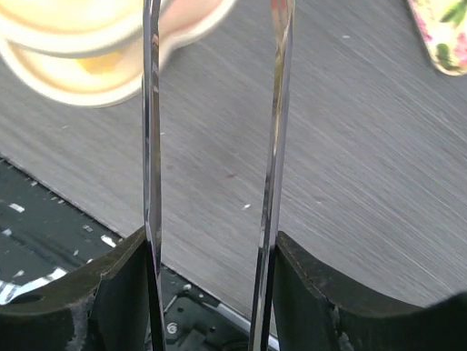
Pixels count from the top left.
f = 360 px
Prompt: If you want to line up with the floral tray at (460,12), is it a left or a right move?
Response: For the floral tray at (460,12), it's right.

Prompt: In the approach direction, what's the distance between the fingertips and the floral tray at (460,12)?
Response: The floral tray at (460,12) is 279 mm ahead.

